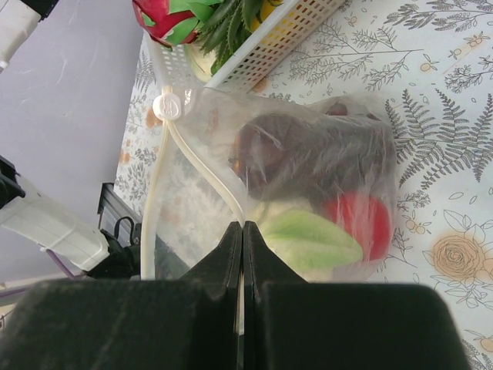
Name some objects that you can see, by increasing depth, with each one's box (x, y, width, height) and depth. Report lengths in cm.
1. green aloe leaf: [227, 7, 15, 46]; 30.8 cm
2. white plastic basket: [148, 0, 197, 92]; 33.5 cm
3. red dragon fruit: [132, 0, 88, 48]; 35.9 cm
4. green aloe leaf: [166, 17, 33, 28]; 36.5 cm

